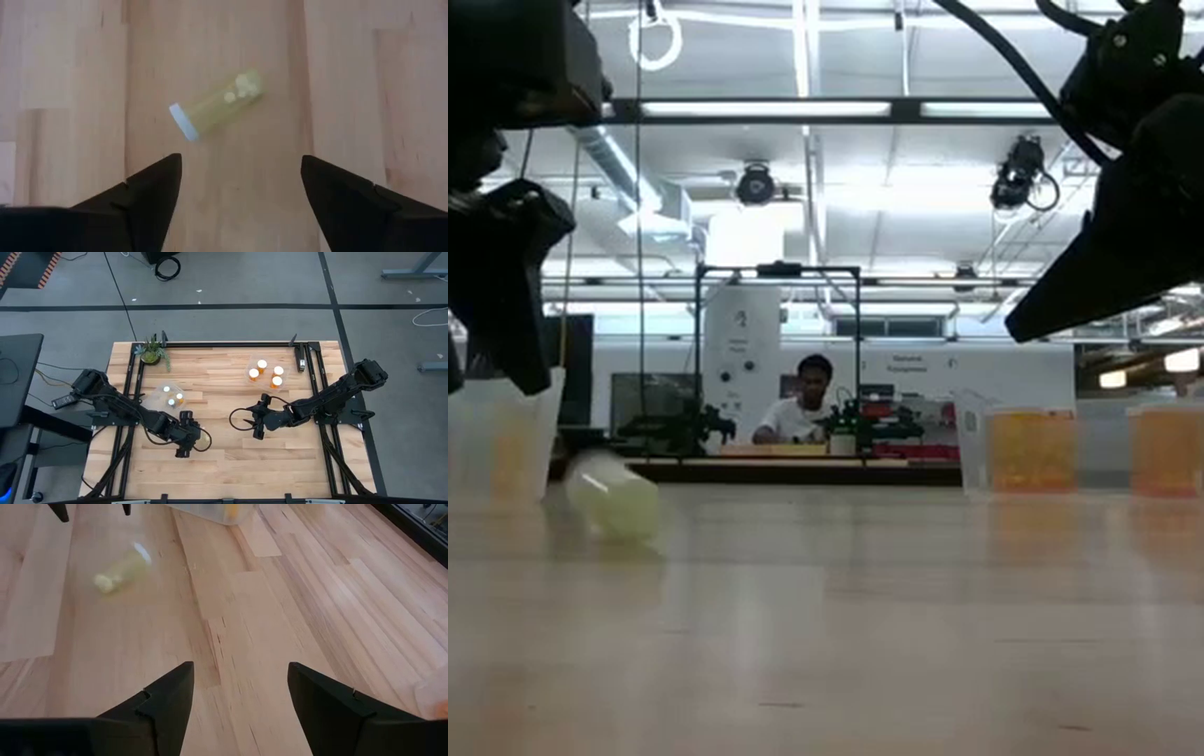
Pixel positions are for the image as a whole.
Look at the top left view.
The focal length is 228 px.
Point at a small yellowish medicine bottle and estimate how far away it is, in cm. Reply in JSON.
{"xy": [217, 105], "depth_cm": 16.5}
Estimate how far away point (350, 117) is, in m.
0.156
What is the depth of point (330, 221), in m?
0.083
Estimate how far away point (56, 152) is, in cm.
17.2
